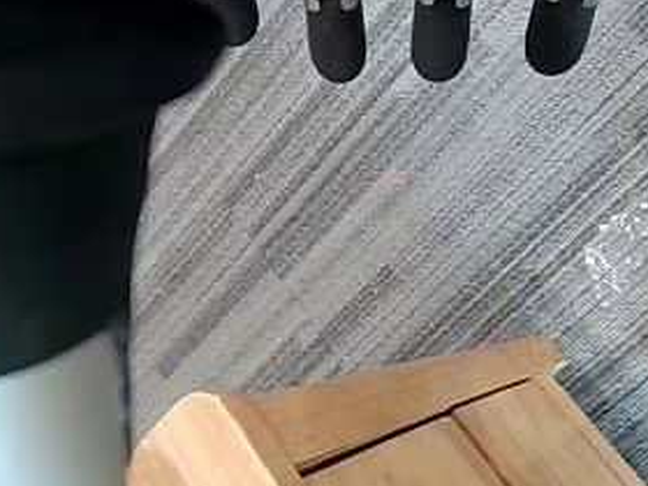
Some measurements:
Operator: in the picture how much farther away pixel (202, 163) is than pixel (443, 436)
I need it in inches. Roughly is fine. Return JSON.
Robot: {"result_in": 20}
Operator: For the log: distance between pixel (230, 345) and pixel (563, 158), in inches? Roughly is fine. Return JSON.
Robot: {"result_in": 18}
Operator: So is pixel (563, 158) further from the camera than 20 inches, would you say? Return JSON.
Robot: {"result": true}
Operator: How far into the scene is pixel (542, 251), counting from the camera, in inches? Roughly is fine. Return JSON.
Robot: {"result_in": 25}
